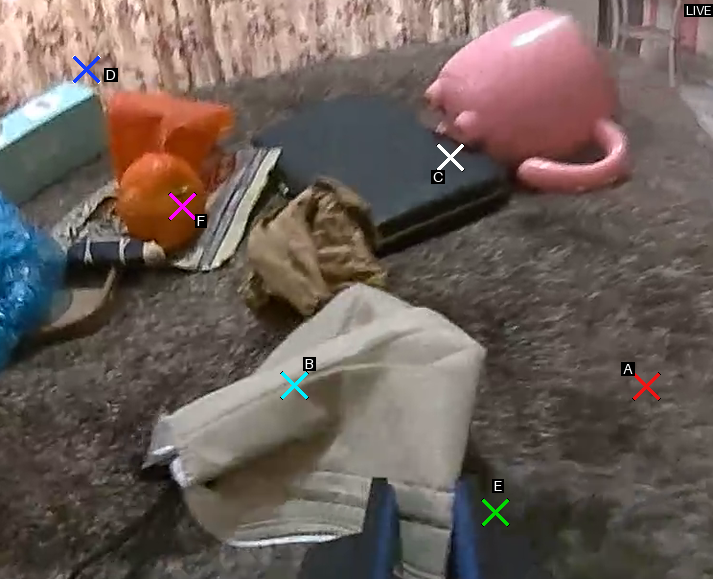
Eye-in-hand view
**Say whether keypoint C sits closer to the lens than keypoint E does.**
No.

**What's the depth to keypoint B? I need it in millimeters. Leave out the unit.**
138

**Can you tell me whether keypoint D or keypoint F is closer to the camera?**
keypoint F

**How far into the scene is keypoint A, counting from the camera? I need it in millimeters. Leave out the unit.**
155

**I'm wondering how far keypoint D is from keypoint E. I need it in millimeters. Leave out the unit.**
2409

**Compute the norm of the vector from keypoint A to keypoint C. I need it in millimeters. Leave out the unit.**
146

